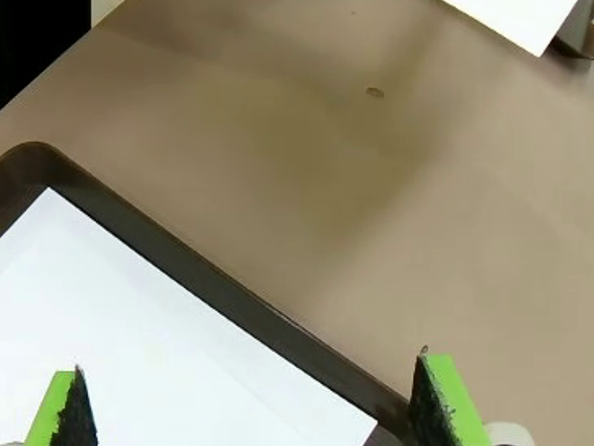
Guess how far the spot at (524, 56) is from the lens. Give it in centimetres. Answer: 60.4 centimetres.
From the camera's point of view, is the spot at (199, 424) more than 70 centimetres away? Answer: No.
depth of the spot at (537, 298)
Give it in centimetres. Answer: 48.8 centimetres.
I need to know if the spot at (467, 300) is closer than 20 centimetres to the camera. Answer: No.
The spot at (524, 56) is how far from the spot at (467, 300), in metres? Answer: 0.301 metres.
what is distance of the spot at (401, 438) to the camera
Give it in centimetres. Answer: 40.3 centimetres.
